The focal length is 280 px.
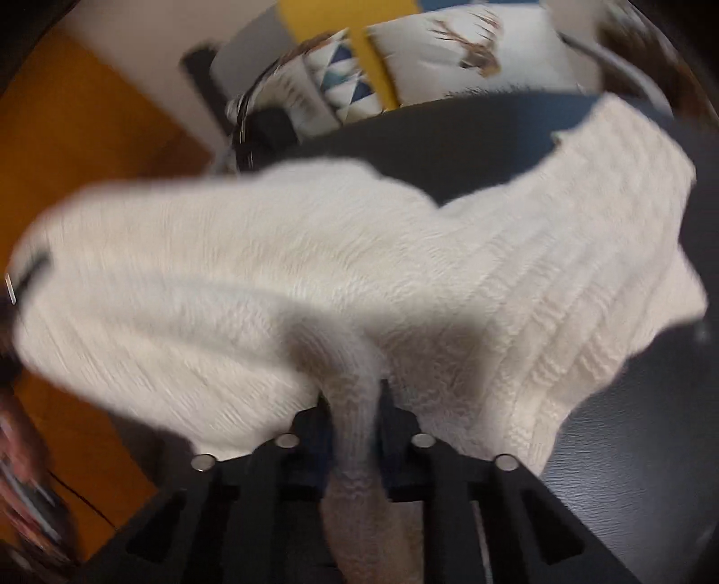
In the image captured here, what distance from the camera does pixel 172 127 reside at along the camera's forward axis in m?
0.922

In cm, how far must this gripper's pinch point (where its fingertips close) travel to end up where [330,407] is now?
3.5

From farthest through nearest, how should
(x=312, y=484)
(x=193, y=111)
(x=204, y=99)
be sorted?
1. (x=193, y=111)
2. (x=204, y=99)
3. (x=312, y=484)

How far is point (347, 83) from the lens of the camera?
21.44 inches

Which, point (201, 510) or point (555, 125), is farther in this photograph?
point (555, 125)

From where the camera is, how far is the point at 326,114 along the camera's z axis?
2.056 feet

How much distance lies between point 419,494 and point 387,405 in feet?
0.121

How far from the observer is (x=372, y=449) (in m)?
0.088

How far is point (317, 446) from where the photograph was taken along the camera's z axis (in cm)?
7.4

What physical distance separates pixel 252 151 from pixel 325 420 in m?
0.851

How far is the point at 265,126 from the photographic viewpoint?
58.6 centimetres

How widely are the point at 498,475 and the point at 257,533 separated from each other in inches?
2.42

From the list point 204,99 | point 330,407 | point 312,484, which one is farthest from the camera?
point 204,99

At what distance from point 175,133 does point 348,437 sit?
155.5 cm

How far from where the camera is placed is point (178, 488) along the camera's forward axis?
5.0cm

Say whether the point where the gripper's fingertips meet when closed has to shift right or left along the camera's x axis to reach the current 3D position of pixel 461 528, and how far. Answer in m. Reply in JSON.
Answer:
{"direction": "right", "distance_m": 0.022}

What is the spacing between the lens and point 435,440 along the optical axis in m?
0.075

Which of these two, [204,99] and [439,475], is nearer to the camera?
[439,475]

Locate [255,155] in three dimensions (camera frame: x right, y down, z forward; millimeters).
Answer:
(-298, -469, 699)

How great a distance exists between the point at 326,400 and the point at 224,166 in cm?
91.1

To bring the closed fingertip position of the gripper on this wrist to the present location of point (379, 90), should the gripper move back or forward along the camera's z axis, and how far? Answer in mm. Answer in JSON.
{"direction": "forward", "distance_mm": 449}

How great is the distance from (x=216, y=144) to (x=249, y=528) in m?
1.579

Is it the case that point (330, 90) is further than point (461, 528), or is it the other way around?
point (330, 90)

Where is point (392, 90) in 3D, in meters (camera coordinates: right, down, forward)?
(0.111, -0.626, 0.593)

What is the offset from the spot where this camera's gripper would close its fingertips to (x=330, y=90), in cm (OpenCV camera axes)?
(-6.3, -63.0, 43.3)

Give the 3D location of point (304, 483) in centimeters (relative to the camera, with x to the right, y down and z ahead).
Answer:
(-1.3, 4.7, 6.3)

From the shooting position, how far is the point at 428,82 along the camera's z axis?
48.8 centimetres
